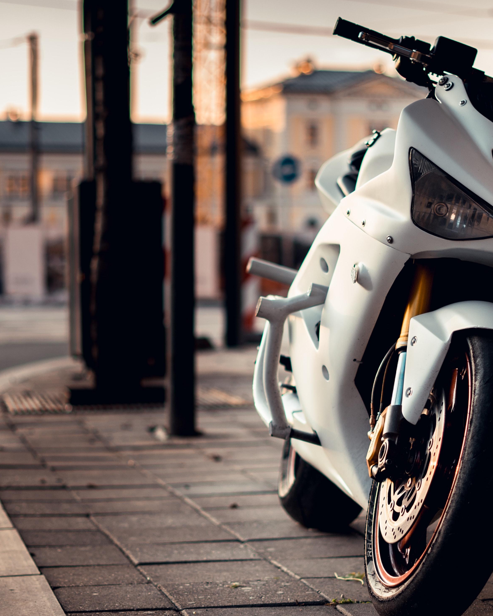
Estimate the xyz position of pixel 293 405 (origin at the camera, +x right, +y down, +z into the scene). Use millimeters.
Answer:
(166, 344, 4008)

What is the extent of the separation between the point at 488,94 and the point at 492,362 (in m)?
0.76

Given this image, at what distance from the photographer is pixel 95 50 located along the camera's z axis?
8784 millimetres

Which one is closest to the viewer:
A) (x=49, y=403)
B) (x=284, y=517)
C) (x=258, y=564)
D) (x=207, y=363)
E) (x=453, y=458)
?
(x=453, y=458)

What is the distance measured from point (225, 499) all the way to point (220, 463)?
0.94m

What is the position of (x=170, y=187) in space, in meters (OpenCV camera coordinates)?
(-0.45, -0.71, 6.80)

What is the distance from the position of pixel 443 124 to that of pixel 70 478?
313 centimetres

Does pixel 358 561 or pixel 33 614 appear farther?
pixel 358 561

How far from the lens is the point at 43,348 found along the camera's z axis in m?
14.7

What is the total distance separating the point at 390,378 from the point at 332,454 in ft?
1.41

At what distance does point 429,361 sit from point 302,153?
256 ft

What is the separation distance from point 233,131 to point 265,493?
879cm

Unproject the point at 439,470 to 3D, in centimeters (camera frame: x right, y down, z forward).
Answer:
(48, 40, 278)

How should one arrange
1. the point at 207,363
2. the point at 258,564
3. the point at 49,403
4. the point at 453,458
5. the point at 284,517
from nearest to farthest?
1. the point at 453,458
2. the point at 258,564
3. the point at 284,517
4. the point at 49,403
5. the point at 207,363

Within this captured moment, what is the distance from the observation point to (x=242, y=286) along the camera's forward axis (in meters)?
13.2

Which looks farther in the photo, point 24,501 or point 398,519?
point 24,501

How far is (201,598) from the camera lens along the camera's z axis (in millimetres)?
3403

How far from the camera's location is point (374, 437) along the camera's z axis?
2.98 meters

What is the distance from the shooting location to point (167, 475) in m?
5.54

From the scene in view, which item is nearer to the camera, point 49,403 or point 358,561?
point 358,561

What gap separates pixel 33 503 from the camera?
15.9 feet

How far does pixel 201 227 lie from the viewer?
62.2 feet

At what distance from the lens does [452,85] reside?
120 inches
